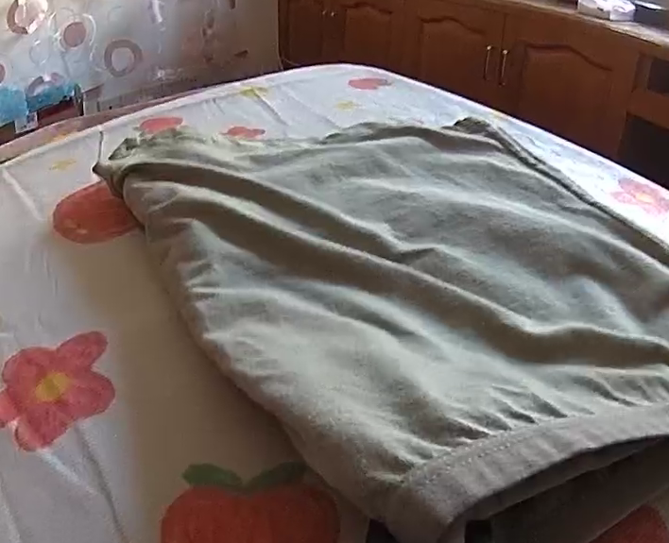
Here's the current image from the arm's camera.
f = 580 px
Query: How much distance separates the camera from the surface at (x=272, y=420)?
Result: I'd estimate 187 mm.
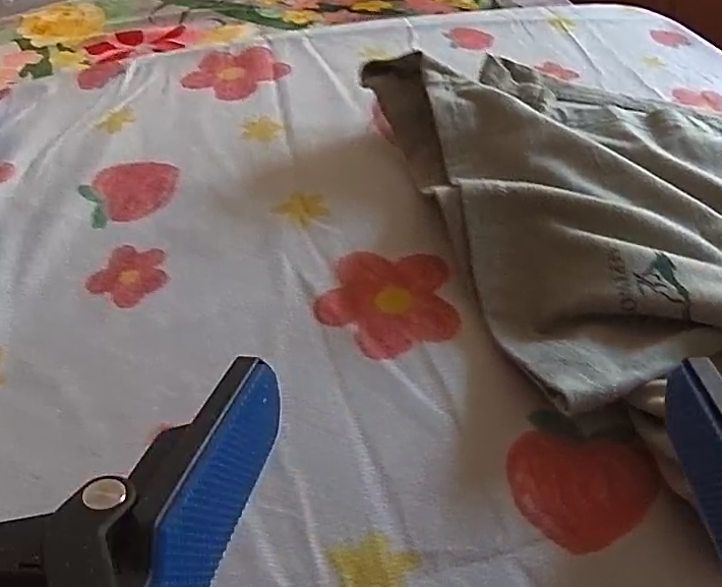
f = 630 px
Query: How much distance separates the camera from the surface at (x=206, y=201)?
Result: I'd estimate 299 mm.
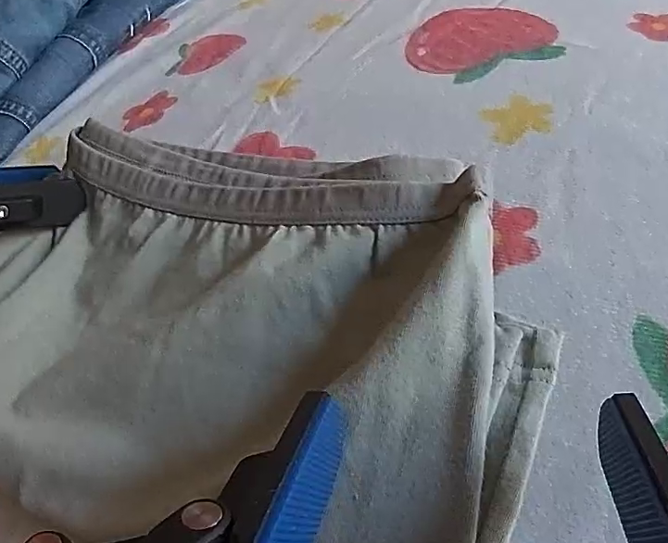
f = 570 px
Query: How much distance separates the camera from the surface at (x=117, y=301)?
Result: I'd estimate 191 mm.
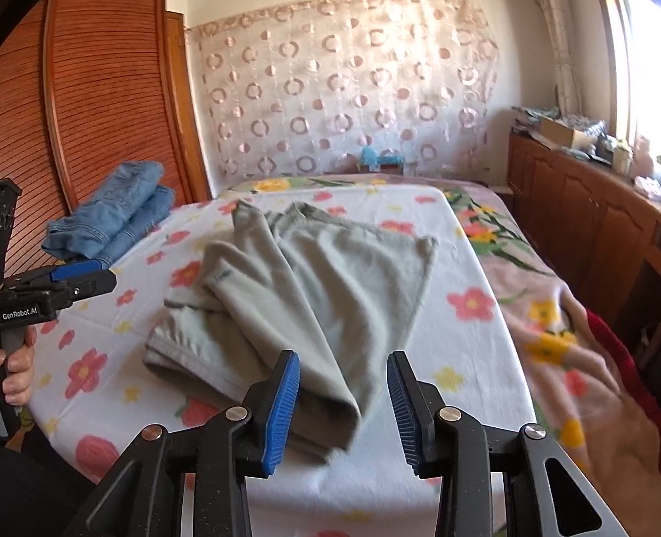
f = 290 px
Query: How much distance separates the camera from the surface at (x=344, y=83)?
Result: I'd estimate 1910 mm.
